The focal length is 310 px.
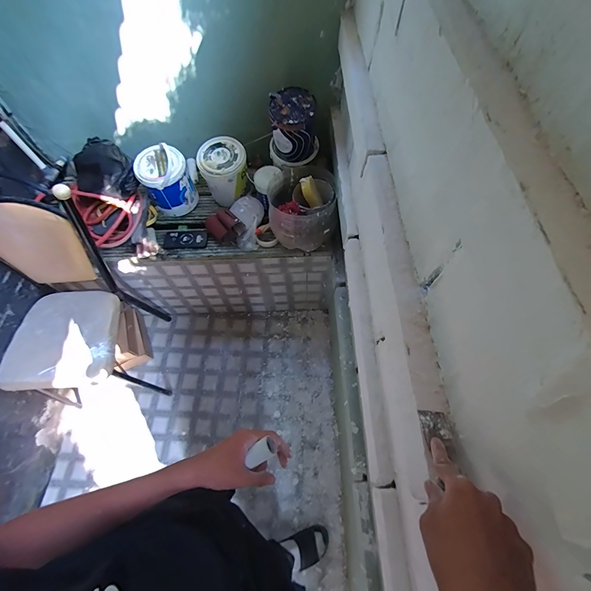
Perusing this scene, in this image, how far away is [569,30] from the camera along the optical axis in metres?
0.227

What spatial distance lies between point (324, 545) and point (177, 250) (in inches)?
50.23

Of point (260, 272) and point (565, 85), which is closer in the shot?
point (565, 85)

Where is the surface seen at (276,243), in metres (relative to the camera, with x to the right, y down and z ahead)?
(-0.074, -0.201, 1.194)

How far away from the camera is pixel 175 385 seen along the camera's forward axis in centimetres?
148.6

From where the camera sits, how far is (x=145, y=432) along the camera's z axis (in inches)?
55.79

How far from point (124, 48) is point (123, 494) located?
1151 millimetres

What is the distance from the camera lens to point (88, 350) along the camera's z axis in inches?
40.95

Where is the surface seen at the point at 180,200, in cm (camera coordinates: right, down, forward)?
(-44.5, -37.0, 121.0)

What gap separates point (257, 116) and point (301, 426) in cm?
135.1

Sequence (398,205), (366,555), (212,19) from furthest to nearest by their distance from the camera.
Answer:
1. (212,19)
2. (366,555)
3. (398,205)

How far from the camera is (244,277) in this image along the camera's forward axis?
4.380ft

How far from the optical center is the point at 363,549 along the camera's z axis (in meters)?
0.807

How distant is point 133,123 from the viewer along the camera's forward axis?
115.1 centimetres

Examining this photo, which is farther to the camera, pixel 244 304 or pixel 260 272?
pixel 244 304

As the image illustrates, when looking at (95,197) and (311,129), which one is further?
(95,197)

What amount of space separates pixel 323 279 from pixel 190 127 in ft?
2.679

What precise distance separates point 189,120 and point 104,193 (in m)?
0.420

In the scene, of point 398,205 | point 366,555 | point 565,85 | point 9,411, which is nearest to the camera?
point 565,85

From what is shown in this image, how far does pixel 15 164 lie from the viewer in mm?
1085

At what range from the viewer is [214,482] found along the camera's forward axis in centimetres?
44.5

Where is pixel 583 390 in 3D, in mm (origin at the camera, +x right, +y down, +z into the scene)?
(166, 55, 180)

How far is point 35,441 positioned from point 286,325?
1.134m
